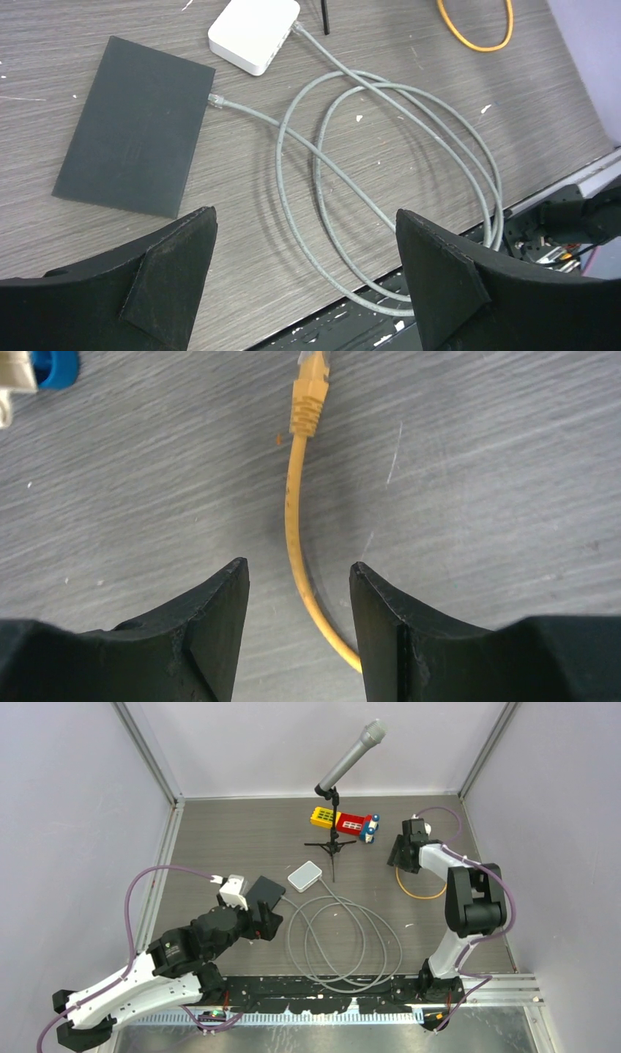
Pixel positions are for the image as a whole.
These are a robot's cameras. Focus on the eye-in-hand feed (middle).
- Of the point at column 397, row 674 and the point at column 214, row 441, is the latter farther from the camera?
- yes
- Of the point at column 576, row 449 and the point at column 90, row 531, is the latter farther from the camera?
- yes
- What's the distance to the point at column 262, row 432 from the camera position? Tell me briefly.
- 5.9 in or so.
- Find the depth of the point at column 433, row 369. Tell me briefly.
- Around 5.4 in.
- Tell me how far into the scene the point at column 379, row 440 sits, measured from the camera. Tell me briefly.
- Somewhere near 5.8 in.
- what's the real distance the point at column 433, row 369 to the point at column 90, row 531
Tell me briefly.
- Somewhere around 7.5 in.
